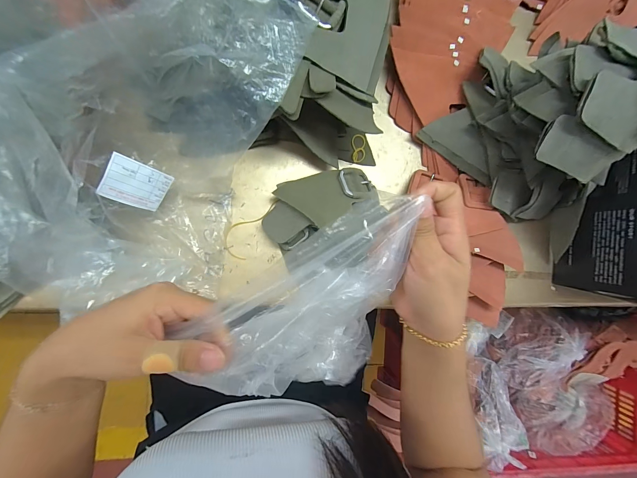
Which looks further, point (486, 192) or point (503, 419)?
point (503, 419)

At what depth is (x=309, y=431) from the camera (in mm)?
240

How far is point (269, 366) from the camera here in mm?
226

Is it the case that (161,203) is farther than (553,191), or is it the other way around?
(553,191)

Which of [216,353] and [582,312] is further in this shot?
[582,312]

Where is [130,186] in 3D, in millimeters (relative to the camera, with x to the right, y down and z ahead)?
(-197, -55, 301)

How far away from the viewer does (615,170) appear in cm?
35.8

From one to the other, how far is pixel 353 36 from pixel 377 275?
0.805 ft

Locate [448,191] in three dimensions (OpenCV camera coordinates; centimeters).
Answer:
(10.1, -3.7, 22.4)

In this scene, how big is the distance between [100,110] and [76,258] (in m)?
0.137

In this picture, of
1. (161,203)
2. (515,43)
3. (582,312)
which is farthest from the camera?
(582,312)

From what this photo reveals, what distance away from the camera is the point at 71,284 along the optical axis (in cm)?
26.8

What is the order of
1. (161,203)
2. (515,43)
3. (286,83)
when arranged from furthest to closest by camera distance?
1. (515,43)
2. (161,203)
3. (286,83)

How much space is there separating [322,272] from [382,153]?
0.256 m

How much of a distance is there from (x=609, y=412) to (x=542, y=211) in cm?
68.6

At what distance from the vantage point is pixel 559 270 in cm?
42.4

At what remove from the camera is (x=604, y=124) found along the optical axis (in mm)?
275

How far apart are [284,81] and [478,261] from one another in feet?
1.053

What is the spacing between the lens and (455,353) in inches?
9.89

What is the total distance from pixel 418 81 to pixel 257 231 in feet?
0.949

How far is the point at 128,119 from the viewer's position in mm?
288

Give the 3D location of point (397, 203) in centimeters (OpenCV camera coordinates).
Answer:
(5.9, -2.7, 21.5)

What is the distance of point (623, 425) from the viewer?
69.9 centimetres
